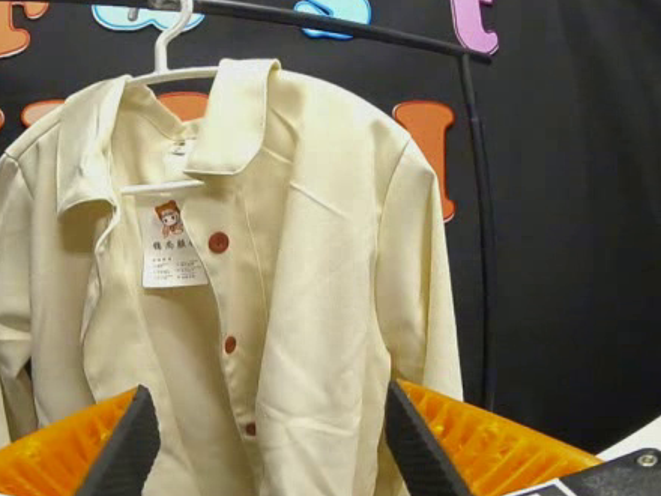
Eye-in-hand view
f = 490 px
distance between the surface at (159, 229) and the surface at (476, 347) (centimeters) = 100.0
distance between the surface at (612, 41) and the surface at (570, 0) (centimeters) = 24.4
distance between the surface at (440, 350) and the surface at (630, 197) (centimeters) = 127.8
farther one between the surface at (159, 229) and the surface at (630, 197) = surface at (630, 197)
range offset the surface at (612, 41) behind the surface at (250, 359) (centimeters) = 86.6
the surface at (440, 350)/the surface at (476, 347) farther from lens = surface at (476, 347)
